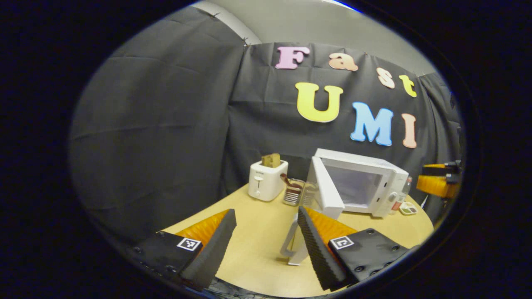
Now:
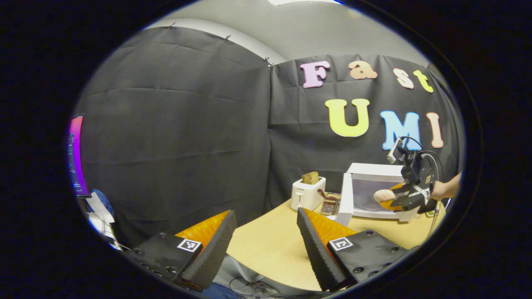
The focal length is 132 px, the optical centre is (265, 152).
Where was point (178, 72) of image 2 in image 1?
[151, 37]
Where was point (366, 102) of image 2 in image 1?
[340, 90]
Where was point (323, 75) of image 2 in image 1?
[300, 60]
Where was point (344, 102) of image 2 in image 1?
[316, 87]
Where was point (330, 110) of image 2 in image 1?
[300, 92]
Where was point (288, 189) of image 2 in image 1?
[245, 172]
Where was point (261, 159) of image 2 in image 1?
[216, 138]
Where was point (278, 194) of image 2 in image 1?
[234, 178]
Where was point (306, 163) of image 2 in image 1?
[266, 144]
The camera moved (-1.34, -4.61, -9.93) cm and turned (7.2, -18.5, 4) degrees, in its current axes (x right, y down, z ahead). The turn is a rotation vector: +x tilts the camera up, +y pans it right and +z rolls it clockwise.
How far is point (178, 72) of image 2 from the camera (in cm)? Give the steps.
Match in image 1: (151, 37)
Lens distortion: too large to triangulate
Depth by eye ~ 51.9 cm
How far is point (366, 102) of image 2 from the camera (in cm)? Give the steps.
Match in image 1: (340, 90)
Lens distortion: too large to triangulate
Depth by eye ~ 72.7 cm
